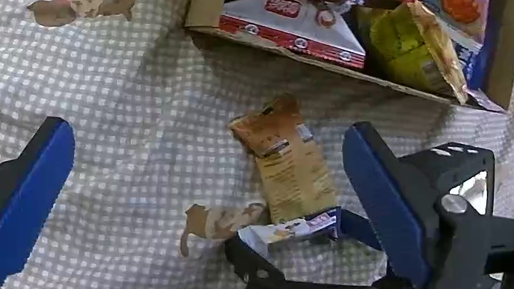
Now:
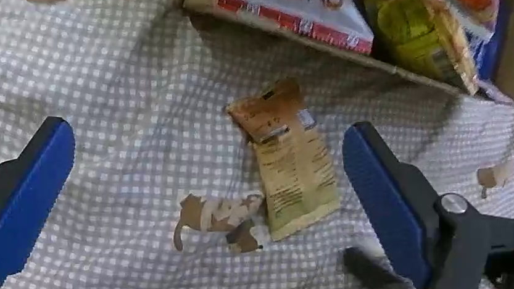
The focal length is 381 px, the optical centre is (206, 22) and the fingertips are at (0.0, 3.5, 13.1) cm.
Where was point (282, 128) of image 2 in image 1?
[282, 142]
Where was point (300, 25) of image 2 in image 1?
[295, 43]
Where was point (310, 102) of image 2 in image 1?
[307, 115]
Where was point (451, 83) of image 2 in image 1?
[441, 94]
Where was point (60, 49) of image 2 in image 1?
[70, 69]
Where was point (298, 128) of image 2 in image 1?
[297, 142]
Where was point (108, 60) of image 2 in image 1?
[116, 79]
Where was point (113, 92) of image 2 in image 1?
[121, 109]
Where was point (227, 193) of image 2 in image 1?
[229, 202]
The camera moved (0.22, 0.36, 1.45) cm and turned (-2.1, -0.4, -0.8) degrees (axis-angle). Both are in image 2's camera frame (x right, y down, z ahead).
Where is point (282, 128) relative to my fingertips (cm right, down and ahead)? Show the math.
In image 1: (282, 142)
Lens distortion: small
Corrected for the turn = (282, 142) rotated by (2.1, 0.4, 0.8) degrees = (282, 128)
Shift in x = 282 - 282 = 0 px, too small to triangulate
Depth by eye: about 23.7 cm
Right of the camera: about 4.9 cm
Down from the camera: about 6.8 cm
From the fingertips = (right, down, depth) - fingertips = (4.9, 6.8, 23.7) - (0.0, 3.5, 13.1) = (4.9, 3.3, 10.6) cm
Would the fingertips close on that exact spot? no
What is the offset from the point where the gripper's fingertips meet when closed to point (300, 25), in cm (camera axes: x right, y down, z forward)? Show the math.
In image 1: (295, 43)
Lens distortion: small
Corrected for the turn = (295, 43) rotated by (2.1, 0.4, 0.8) degrees = (297, 30)
Shift in y = 30 - 25 = 5 px, too small to triangulate
Depth by eye: about 21.1 cm
Right of the camera = (x - centre x) * depth / focal length = (300 - 206) * 21.1 / 381 = 5.2 cm
Down from the camera = (y - centre y) * depth / focal length = (25 - 22) * 21.1 / 381 = 0.2 cm
From the fingertips = (right, down, depth) - fingertips = (5.2, 0.2, 21.1) - (0.0, 3.5, 13.1) = (5.2, -3.3, 8.0) cm
Would the fingertips close on that exact spot? no
